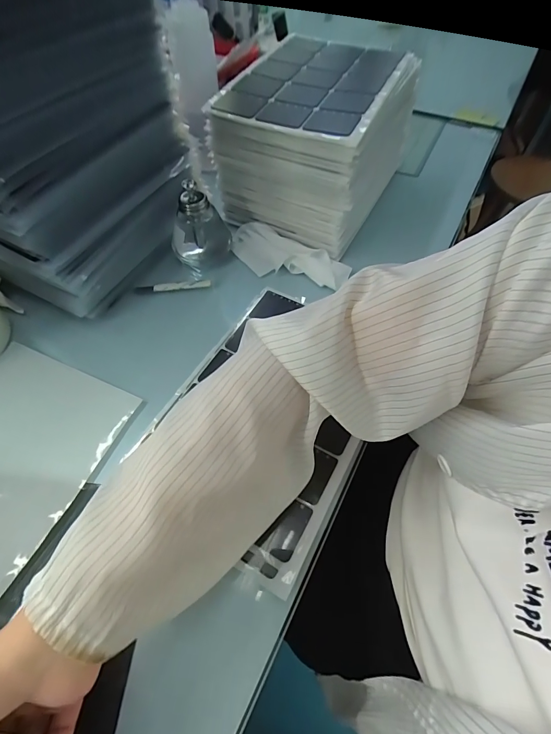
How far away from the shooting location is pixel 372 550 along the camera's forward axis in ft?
1.391

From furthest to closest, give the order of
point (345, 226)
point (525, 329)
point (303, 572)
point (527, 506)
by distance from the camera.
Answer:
1. point (345, 226)
2. point (303, 572)
3. point (527, 506)
4. point (525, 329)

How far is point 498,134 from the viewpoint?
0.657 metres

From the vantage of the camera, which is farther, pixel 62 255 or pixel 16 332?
pixel 16 332

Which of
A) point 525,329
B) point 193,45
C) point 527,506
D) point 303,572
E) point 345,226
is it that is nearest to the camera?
point 525,329

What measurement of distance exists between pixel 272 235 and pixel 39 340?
1.132 feet

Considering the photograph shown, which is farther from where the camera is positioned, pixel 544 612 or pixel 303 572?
pixel 303 572

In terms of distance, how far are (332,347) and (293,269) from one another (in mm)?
285

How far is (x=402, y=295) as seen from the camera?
214 mm

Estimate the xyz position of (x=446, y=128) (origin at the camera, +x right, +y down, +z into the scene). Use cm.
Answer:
(31.9, -44.6, 67.1)

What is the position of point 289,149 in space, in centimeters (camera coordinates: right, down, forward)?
(1.6, -25.3, 41.8)

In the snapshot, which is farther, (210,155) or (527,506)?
(210,155)

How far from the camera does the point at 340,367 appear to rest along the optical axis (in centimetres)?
23.5

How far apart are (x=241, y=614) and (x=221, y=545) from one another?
0.277 ft

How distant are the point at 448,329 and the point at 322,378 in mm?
80

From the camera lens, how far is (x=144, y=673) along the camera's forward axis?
26.9 centimetres

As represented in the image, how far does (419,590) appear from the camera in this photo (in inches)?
11.36

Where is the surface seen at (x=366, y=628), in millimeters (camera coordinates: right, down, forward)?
(102, 296, 405)

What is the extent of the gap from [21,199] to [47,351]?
20.3 centimetres

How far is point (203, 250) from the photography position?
497mm

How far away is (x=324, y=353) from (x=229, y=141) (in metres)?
0.368

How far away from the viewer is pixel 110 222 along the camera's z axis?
1.395 ft

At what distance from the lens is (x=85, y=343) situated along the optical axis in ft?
1.587
